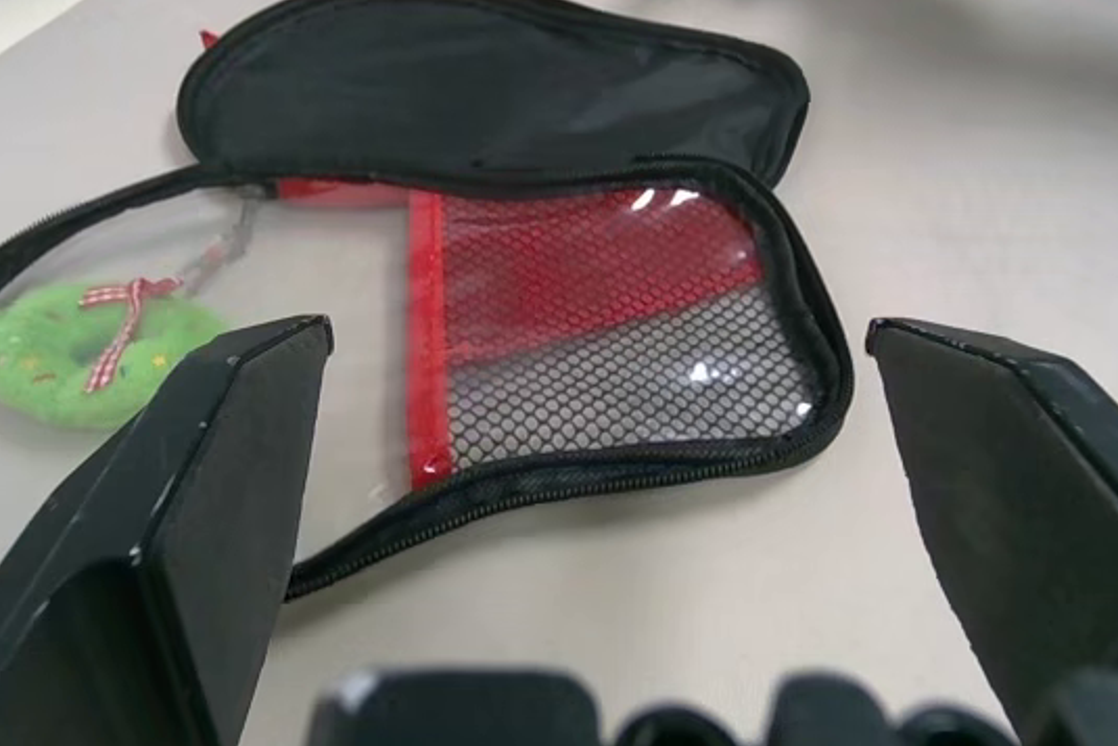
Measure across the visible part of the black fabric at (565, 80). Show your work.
Physical span ≈ 27.9 cm
Edge pixels: (192, 72), (806, 86)
Span in pixels = √((806 − 192)² + (86 − 72)²) = 614 px
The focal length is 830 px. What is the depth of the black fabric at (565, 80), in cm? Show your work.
Distance = focal length × physical span / span in pixels = 830 × 27.9 / 614 = 37.7 cm
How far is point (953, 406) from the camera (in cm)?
8.5
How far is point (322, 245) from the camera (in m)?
0.30
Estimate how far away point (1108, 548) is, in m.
0.06
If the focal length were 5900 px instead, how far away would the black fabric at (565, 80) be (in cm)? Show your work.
Distance = focal length × physical span / span in pixels = 5900 × 27.9 / 614 = 268.1 cm
